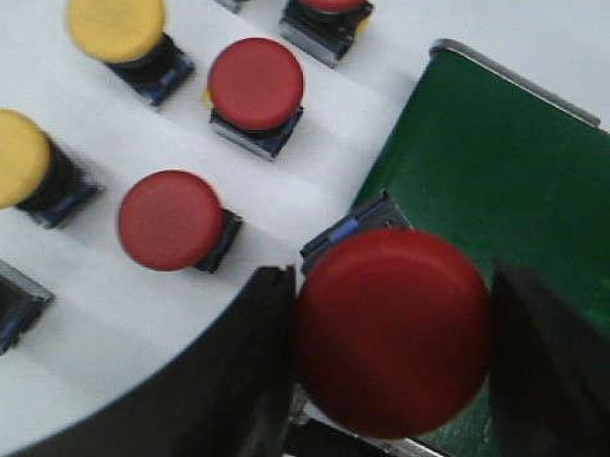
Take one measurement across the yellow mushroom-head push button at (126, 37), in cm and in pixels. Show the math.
Actual span: about 3.4 cm
Endpoints: (102, 63), (162, 0)
Apparent span = sqrt((162 - 102)^2 + (63 - 0)^2) = 87 px
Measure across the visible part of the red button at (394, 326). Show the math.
Actual span: about 3.6 cm
Endpoints: (394, 229), (394, 437)
Apparent span = 437 - 229 = 208 px
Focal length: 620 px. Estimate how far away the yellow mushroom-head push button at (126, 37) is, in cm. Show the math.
Distance from the camera = focal length * actual span / apparent span = 620 * 3.4 / 87 = 24.2 cm
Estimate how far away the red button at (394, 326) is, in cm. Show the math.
Distance from the camera = focal length * actual span / apparent span = 620 * 3.6 / 208 = 10.7 cm
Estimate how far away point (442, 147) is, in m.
0.265
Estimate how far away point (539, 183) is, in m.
0.269
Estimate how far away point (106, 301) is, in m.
0.299
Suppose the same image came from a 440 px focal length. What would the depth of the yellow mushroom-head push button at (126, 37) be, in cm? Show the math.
Distance from the camera = focal length * actual span / apparent span = 440 * 3.4 / 87 = 17.2 cm
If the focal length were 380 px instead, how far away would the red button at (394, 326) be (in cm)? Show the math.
Distance from the camera = focal length * actual span / apparent span = 380 * 3.6 / 208 = 6.6 cm
